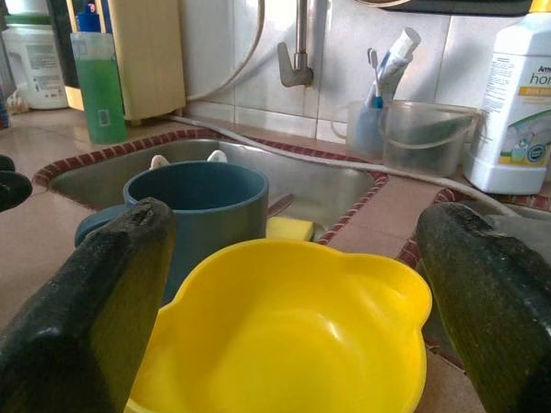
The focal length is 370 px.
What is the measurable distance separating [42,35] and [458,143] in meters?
0.86

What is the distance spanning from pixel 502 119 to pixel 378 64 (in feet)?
0.57

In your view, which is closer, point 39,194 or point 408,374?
point 408,374

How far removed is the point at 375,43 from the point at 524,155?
0.27 metres

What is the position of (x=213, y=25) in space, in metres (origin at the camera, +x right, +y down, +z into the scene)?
(-0.124, -0.361, 0.723)

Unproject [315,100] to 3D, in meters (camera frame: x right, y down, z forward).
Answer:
(0.072, -0.192, 0.664)

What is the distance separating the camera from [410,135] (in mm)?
475

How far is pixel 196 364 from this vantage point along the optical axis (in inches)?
6.75

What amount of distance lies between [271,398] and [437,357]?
11.8cm

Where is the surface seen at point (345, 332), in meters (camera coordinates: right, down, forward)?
(0.037, 0.068, 0.201)

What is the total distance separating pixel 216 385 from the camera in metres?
0.17

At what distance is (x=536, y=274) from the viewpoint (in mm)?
64

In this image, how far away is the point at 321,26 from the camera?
61.0 cm

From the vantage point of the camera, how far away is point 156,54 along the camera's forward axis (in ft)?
2.30

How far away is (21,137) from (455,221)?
2.509 feet

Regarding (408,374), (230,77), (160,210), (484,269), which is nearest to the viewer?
(484,269)

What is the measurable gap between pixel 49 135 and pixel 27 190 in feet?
1.64

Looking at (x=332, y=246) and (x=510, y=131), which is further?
(x=510, y=131)

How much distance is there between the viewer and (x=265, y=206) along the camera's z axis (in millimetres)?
220

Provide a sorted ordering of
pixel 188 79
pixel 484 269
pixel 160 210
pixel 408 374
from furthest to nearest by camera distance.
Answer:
pixel 188 79 > pixel 408 374 > pixel 160 210 > pixel 484 269

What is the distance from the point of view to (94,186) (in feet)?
1.89

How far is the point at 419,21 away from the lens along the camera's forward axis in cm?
53.0

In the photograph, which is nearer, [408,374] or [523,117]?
[408,374]
